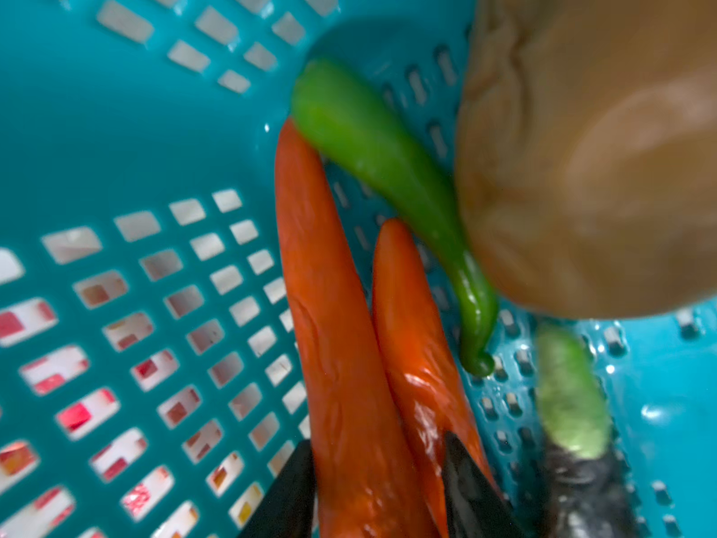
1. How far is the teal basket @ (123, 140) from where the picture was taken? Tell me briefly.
The teal basket @ (123, 140) sits about 0.078 m away.
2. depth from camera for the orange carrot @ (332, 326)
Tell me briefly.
It's about 0.079 m away.
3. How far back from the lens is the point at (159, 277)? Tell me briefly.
Close to 0.081 m.
